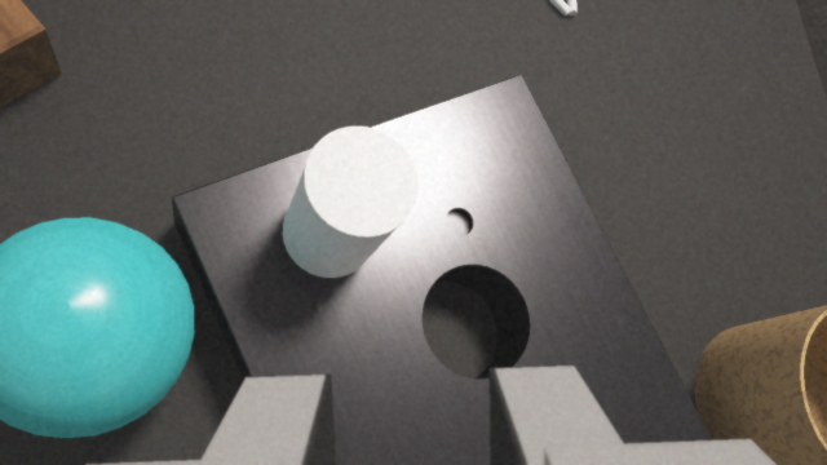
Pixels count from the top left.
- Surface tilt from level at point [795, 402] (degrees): 89 degrees
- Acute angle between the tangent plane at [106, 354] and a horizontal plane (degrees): 30 degrees
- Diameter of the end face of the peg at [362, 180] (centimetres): 2.9 centimeters
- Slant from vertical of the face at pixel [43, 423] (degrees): 26 degrees
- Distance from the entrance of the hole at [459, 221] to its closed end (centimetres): 0.4 centimeters
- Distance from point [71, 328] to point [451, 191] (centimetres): 12.1 centimeters
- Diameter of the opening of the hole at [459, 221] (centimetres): 1.0 centimeters
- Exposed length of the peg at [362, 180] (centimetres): 4.8 centimeters
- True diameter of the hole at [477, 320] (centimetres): 3.7 centimeters
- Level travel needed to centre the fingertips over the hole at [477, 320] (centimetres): 6.1 centimeters
